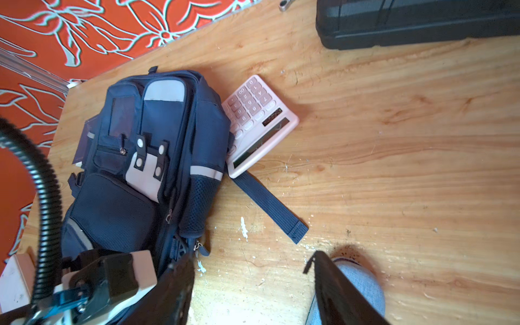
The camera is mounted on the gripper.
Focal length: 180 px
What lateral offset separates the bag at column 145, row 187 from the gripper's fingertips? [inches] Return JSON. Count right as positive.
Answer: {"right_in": -6.8}
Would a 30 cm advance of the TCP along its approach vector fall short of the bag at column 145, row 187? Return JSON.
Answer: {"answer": false}
